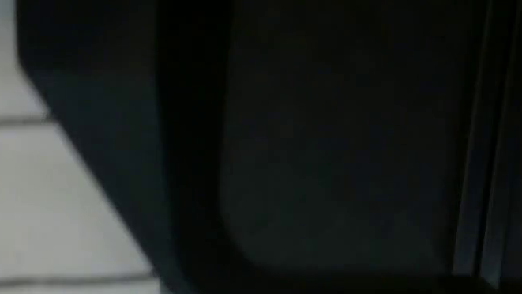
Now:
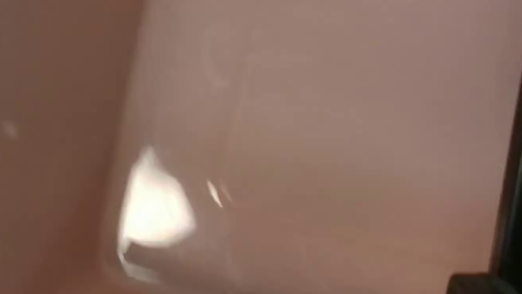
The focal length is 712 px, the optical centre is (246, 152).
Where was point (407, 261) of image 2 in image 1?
out of view
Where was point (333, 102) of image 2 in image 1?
out of view
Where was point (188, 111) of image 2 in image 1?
out of view
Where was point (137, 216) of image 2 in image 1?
out of view
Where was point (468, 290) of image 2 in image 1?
on the gripper
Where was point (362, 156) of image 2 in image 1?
out of view
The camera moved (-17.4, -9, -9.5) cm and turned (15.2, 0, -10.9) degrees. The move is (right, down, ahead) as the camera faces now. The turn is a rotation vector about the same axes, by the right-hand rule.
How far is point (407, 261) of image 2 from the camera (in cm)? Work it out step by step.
In image 1: out of view, so can't triangulate
Estimated depth ≈ 24.7 cm
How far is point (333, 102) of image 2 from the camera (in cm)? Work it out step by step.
In image 1: out of view, so can't triangulate
Estimated depth ≈ 24.3 cm
